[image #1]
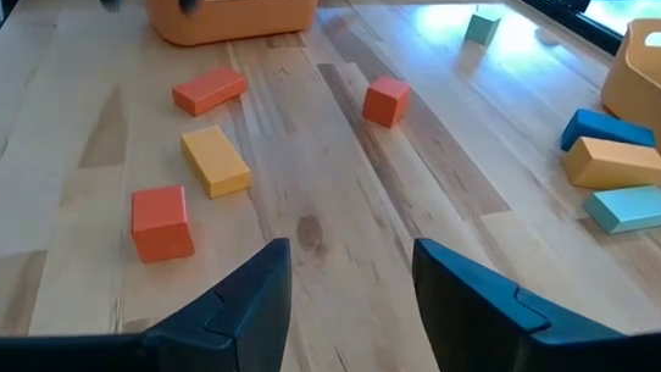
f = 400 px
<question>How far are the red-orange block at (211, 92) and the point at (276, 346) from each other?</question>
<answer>It's about 29.0 centimetres.</answer>
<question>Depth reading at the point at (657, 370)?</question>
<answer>3.8 centimetres.</answer>
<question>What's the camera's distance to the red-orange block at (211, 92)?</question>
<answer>It's about 33.6 centimetres away.</answer>
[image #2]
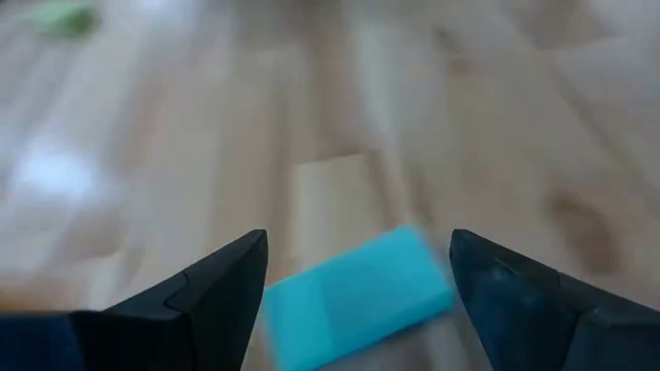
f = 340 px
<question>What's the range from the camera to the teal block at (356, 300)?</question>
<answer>I'd estimate 11.1 centimetres.</answer>
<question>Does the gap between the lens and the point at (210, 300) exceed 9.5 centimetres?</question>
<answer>no</answer>
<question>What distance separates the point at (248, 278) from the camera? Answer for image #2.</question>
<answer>8.6 centimetres or so.</answer>
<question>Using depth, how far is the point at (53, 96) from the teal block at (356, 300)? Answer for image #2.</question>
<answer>Best guess: 27.8 centimetres.</answer>
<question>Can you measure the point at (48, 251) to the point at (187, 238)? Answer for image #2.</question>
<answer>approx 7.6 centimetres</answer>
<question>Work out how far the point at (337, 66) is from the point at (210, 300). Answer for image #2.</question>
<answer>Around 16.8 centimetres.</answer>
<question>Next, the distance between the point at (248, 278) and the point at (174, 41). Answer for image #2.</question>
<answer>Around 24.2 centimetres.</answer>
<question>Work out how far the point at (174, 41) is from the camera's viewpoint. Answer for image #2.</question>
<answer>Its depth is about 25.8 centimetres.</answer>
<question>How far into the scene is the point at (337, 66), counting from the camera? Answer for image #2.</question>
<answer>Around 20.1 centimetres.</answer>
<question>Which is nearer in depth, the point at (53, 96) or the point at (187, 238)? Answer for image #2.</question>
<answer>Pretty sure it's the point at (187, 238).</answer>
